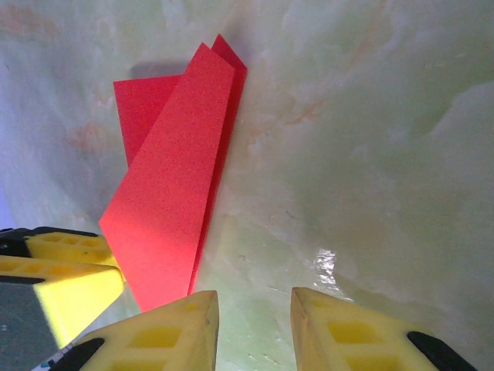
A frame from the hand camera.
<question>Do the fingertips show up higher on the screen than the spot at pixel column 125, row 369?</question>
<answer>yes</answer>
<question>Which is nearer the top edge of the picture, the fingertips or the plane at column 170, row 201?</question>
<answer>the plane at column 170, row 201</answer>
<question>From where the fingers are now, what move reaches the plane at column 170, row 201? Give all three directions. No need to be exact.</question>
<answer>4 cm left, 1 cm up, 5 cm forward</answer>
